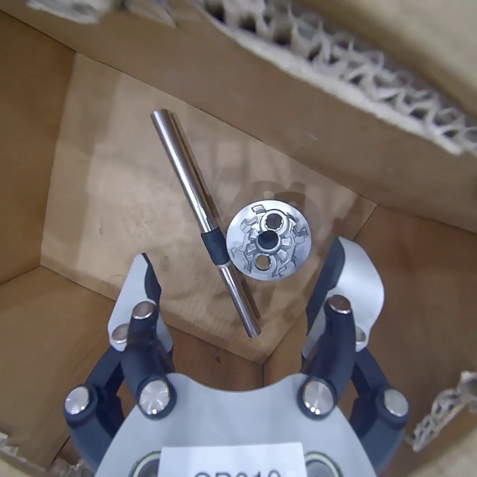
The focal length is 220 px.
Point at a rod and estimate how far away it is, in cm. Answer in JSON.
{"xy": [169, 129], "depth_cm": 17.4}
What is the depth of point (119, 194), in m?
0.21
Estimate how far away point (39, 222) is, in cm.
22.0
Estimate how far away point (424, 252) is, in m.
0.13
